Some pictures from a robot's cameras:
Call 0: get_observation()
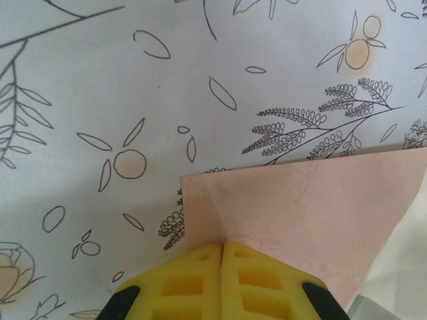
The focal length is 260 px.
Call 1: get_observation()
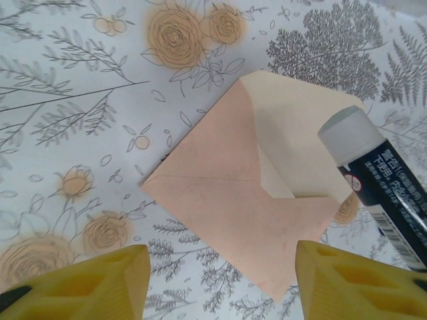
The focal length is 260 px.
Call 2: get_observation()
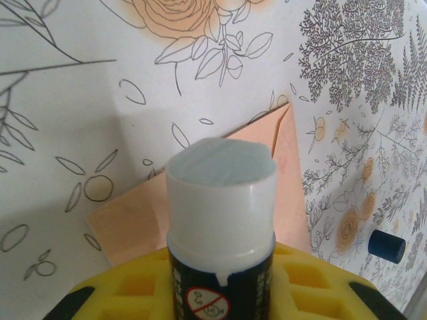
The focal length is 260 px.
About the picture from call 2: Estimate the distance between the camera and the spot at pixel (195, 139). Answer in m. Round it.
About 0.11 metres.

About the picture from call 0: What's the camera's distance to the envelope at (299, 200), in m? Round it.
About 0.10 metres.

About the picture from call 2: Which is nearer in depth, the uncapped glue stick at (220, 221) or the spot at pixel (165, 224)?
The uncapped glue stick at (220, 221).

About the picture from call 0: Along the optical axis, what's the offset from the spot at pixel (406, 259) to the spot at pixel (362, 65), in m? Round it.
About -0.04 metres.

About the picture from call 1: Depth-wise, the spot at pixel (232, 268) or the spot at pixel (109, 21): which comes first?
The spot at pixel (109, 21).

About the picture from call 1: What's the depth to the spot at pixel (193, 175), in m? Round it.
About 0.19 metres.

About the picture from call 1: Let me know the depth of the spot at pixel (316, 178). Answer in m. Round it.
About 0.24 metres.

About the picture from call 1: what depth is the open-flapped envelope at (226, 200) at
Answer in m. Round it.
About 0.20 metres.

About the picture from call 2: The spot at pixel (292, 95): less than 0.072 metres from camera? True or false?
False.

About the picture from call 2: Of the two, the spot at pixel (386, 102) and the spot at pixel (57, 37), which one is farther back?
The spot at pixel (386, 102).

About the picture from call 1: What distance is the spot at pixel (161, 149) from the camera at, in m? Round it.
About 0.18 metres.

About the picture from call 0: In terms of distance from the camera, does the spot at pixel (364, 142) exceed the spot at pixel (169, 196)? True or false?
True.

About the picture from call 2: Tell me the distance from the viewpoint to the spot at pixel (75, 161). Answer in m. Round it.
About 0.08 metres.

